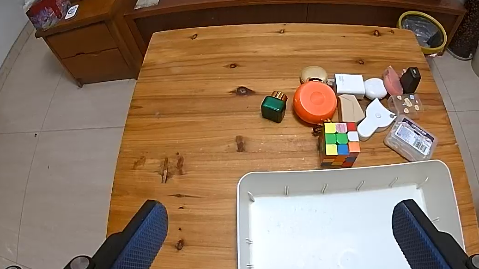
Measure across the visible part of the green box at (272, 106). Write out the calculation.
Real size ≈ 5.3 cm
Opposite edges: (269, 120), (277, 91)
Size in pixels = √((277 − 269)² + (120 − 91)²) = 30 px
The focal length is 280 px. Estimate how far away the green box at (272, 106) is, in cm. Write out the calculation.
Distance from the camera = focal length × real size ÷ size in pixels = 280 × 5.3 ÷ 30 = 49.5 cm
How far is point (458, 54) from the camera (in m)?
1.45
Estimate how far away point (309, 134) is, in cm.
49.0
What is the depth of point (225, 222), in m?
0.41
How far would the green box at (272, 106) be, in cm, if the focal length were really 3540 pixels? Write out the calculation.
Distance from the camera = focal length × real size ÷ size in pixels = 3540 × 5.3 ÷ 30 = 625.4 cm
